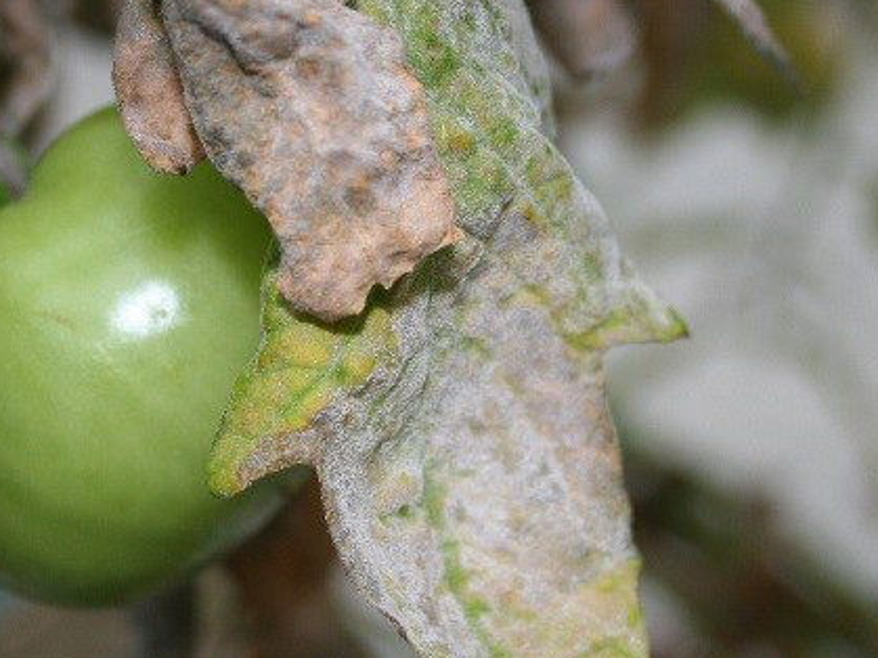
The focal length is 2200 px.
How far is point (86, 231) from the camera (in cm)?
24.7
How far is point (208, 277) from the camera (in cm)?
24.6
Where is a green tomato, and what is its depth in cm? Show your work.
Location: (95, 376)
Opposite edges: (53, 602), (116, 116)
Apparent size = √((116 − 53)² + (602 − 116)²) = 490 px
Actual size ≈ 5.5 cm
Distance = focal length × actual size / apparent size = 2200 × 5.5 / 490 = 24.7 cm
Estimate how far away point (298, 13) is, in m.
0.211
